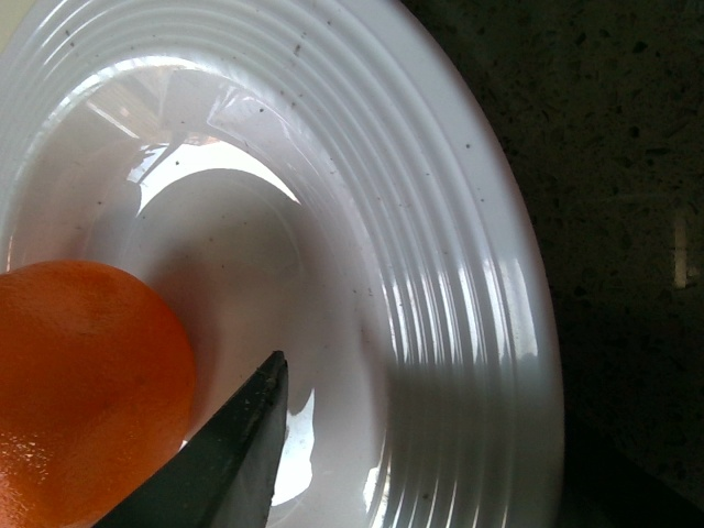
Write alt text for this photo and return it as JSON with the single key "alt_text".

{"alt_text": "A round orange fruit in a glossy white dish with a ridged rim, on a dark speckled surface, with a dark gripper finger reaching in from the bottom."}

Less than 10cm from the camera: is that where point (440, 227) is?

Yes.

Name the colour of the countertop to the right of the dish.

Dark, nearly black

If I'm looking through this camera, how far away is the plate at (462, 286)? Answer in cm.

7cm.

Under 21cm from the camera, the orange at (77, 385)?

Yes.

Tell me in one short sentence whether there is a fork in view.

No, there is no fork in view.

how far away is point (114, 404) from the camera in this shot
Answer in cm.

10cm.

